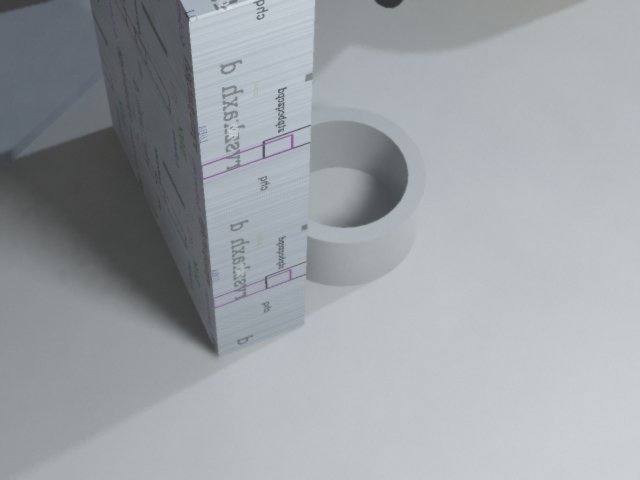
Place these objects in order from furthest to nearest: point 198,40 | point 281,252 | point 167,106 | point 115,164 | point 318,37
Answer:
1. point 318,37
2. point 115,164
3. point 281,252
4. point 167,106
5. point 198,40

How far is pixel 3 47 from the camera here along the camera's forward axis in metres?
0.83

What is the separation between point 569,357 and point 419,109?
195mm

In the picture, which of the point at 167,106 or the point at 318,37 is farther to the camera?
the point at 318,37

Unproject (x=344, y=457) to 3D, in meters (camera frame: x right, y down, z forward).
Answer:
(0.013, 0.118, 0.693)

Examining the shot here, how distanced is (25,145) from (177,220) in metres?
0.16

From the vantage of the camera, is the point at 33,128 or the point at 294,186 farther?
the point at 33,128

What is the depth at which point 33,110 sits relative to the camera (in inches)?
31.55

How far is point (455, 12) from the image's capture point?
0.87 m

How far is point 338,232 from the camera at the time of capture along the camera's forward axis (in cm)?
71.3

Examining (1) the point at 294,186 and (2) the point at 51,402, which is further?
(2) the point at 51,402

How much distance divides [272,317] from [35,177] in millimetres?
186

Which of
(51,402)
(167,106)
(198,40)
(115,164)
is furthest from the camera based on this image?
(115,164)

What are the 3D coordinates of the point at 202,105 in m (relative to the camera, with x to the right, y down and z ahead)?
(-0.049, -0.056, 0.530)

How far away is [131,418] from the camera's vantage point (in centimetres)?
70.2

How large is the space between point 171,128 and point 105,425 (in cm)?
18.7

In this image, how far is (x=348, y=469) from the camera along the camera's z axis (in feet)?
2.26

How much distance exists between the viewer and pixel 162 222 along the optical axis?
747mm

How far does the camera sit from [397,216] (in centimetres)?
72.0

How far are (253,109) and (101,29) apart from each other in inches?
7.71

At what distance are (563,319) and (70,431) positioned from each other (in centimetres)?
28.8

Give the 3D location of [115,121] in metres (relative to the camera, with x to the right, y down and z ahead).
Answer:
(-0.127, -0.073, 0.789)

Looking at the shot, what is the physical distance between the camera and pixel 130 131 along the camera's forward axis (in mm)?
741
